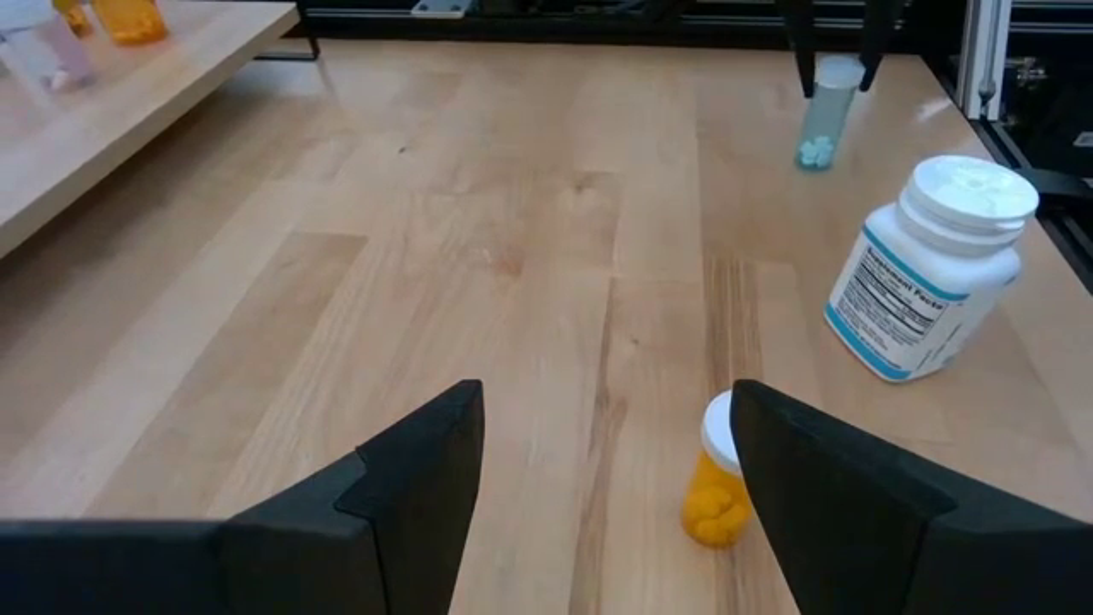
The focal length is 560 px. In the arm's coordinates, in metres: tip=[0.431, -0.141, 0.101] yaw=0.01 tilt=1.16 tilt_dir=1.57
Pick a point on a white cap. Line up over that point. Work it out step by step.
White cap: at (714, 450)
Spot straight below the gripper: (578, 599)
Gap right in the image ~ 0.035 m
Gap up in the image ~ 0.018 m
Image right, in the arm's axes = (cos(yaw), sin(yaw)) = (cos(0.01), sin(0.01)) = (1.000, 0.010)
Image up, in the arm's axes = (-sin(yaw), cos(yaw)) = (-0.010, 1.000)
Move = gap right * image right + gap up * image up = 0.035 * (1.000, 0.010) + 0.018 * (-0.010, 1.000) = (0.035, 0.018) m
Target = tip + move = (0.431, -0.141) + (0.035, 0.018) = (0.466, -0.123) m
Distance to move = sqrt(0.035**2 + 0.018**2) = 0.039 m
Lined up before moving (within 0.02 m)? 0.039 >= 0.02, so no
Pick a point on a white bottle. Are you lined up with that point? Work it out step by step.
White bottle: at (931, 267)
Spot straight below the gripper: (578, 599)
Gap right in the image ~ 0.126 m
Gap up in the image ~ 0.088 m
Image right, in the arm's axes = (cos(yaw), sin(yaw)) = (cos(0.01), sin(0.01)) = (1.000, 0.010)
Image up, in the arm's axes = (-sin(yaw), cos(yaw)) = (-0.010, 1.000)
Move = gap right * image right + gap up * image up = 0.126 * (1.000, 0.010) + 0.088 * (-0.010, 1.000) = (0.125, 0.089) m
Target = tip + move = (0.431, -0.141) + (0.125, 0.089) = (0.556, -0.052) m
Distance to move = sqrt(0.125**2 + 0.089**2) = 0.153 m
Lined up (within 0.02 m)? 0.153 >= 0.02, so no
